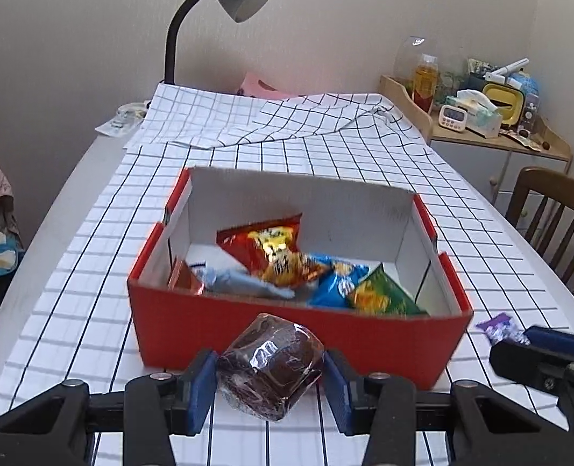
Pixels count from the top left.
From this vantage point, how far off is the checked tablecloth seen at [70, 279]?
17.0 inches
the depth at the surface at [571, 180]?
34.5 inches
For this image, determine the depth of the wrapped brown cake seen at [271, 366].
5.3 inches
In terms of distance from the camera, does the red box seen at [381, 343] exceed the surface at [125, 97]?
No
